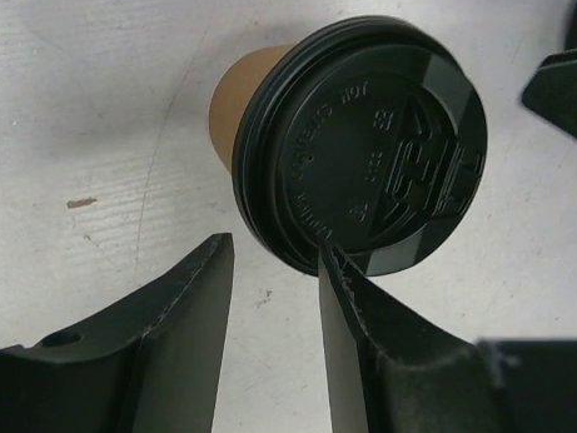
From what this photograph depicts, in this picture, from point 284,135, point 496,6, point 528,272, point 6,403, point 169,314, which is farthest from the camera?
point 528,272

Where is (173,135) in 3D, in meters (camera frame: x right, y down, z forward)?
(-0.053, -0.037, 0.226)

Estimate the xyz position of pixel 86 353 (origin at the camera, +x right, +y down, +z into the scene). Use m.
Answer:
(-0.027, 0.018, 0.066)

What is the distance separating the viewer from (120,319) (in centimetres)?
8.4

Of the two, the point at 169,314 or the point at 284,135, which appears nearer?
the point at 169,314

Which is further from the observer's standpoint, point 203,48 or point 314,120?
point 203,48

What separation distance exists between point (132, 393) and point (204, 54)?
185mm

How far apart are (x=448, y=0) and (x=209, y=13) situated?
137 millimetres

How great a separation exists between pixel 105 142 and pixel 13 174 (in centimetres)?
3.9

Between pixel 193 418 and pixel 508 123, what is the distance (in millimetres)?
290

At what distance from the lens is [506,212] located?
0.34m

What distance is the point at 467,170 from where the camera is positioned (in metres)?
0.17

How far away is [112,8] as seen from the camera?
19.7 cm

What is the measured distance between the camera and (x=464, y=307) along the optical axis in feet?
1.18

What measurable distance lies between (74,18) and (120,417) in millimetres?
181

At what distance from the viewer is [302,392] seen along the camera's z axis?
1.047 ft

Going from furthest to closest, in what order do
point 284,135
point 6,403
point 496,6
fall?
point 496,6, point 284,135, point 6,403

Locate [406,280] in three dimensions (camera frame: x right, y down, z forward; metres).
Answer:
(0.077, 0.042, 0.325)

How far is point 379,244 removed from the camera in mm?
169

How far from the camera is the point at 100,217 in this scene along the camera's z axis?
0.23 meters

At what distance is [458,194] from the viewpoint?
17.1cm

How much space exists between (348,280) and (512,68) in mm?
257

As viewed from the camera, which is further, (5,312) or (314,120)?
(5,312)
